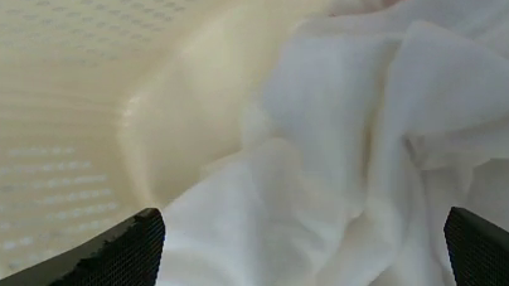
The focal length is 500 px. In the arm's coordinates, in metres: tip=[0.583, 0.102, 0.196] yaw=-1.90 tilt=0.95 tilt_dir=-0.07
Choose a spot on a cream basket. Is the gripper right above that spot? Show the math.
Cream basket: pixel (86, 52)
Spot straight below the gripper: (367, 202)
Error right in the image ≈ -0.176 m
Error up in the image ≈ 0.089 m
Image right, in the arm's axes = (cos(yaw), sin(yaw)) = (cos(-1.90), sin(-1.90)) = (-0.323, -0.946)
Image up, in the arm's axes = (-sin(yaw), cos(yaw)) = (0.946, -0.323)
Move = error right * image right + error up * image up = -0.176 * (-0.323, -0.946) + 0.089 * (0.946, -0.323) = (0.141, 0.138) m
New position = tip + move = (0.583, 0.102) + (0.141, 0.138) = (0.724, 0.240) m
Length of the move = sqrt(0.141^2 + 0.138^2) = 0.197 m
Lined up (within 0.02 m)? 0.197 >= 0.02, so no
